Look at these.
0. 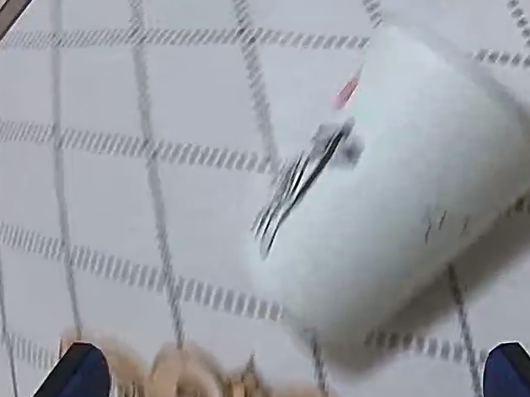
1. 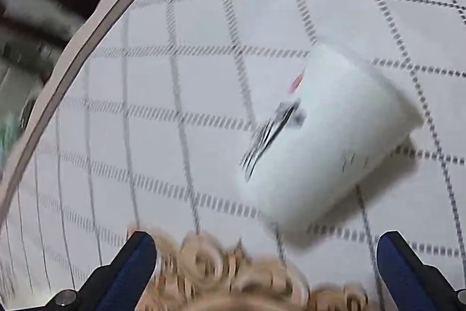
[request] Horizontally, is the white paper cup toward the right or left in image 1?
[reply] right
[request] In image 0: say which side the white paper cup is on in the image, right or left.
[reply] right
